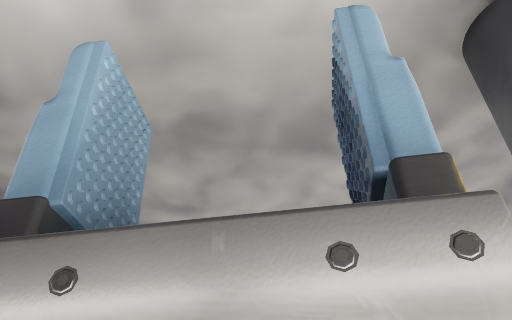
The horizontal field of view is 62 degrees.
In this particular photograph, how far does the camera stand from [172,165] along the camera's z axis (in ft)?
0.75

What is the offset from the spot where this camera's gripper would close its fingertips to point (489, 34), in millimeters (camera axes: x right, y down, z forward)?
(91, -19, 23)

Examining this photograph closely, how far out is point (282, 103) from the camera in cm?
19.3

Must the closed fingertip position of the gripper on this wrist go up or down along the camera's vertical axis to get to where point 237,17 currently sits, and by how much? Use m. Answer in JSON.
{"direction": "up", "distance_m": 0.027}

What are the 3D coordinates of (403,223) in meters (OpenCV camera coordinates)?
(0.022, 0.010, 0.065)

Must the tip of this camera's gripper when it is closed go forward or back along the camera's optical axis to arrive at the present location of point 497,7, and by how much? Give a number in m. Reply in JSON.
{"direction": "forward", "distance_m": 0.024}

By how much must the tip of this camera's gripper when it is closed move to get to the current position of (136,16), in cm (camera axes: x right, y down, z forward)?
(-3.6, -2.7, 2.6)

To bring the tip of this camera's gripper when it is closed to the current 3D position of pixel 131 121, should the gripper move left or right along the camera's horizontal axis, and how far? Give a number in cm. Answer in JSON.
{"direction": "left", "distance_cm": 2.9}

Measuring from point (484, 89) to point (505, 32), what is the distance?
20 mm

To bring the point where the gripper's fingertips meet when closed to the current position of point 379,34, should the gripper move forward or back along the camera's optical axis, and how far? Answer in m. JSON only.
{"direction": "back", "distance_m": 0.027}

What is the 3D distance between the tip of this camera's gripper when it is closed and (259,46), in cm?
4.4

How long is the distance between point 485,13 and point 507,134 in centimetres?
4.7

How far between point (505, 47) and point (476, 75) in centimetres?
1.8

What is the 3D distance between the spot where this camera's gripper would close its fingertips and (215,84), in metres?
0.06

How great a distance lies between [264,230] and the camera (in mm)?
67

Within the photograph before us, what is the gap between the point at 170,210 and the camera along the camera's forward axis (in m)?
0.26

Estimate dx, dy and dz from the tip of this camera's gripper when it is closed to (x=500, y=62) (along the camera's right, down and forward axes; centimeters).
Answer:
(9.1, -0.8, 1.7)

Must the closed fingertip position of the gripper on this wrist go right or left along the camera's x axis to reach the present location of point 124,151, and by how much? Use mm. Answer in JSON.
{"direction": "left", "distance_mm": 29}

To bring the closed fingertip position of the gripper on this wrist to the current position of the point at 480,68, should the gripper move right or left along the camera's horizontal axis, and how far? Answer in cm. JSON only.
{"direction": "right", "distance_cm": 8.9}

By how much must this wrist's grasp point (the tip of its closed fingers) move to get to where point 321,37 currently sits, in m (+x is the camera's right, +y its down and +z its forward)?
(0.033, -0.022, 0.036)
